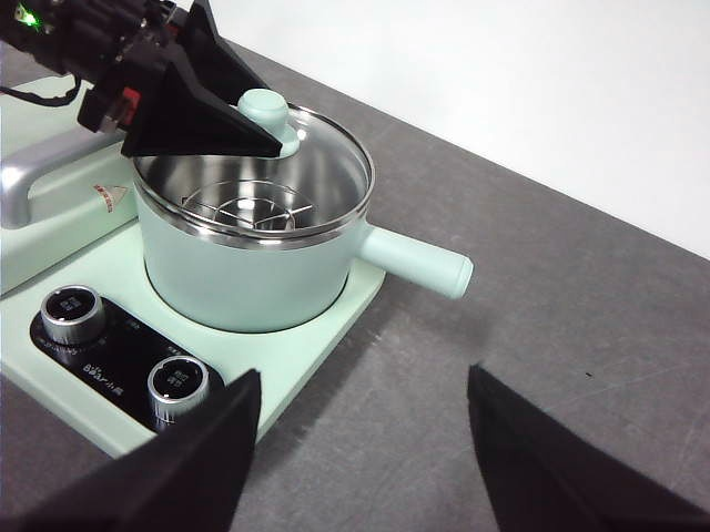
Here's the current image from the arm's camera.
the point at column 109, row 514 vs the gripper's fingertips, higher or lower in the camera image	lower
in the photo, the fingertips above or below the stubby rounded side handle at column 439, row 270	below
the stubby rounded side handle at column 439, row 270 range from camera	33.9 centimeters
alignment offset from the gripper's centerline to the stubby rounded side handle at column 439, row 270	right: 5.1 centimeters; down: 5.5 centimeters
